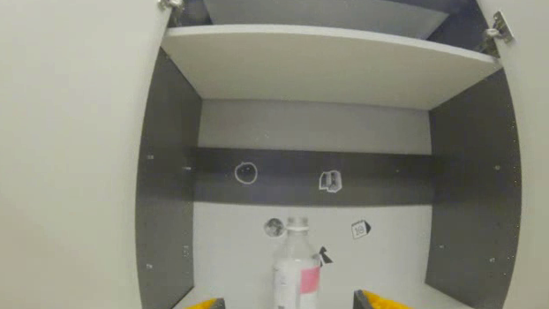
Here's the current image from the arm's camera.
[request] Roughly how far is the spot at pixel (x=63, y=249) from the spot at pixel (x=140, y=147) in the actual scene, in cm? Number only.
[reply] 18.9
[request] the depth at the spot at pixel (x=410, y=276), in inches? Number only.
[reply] 21.6
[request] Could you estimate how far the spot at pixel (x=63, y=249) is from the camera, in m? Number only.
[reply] 0.164
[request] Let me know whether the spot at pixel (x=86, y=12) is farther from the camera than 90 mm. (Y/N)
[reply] Y
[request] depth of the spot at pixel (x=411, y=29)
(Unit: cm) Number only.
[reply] 52.0
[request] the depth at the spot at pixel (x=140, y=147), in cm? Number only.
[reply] 32.8
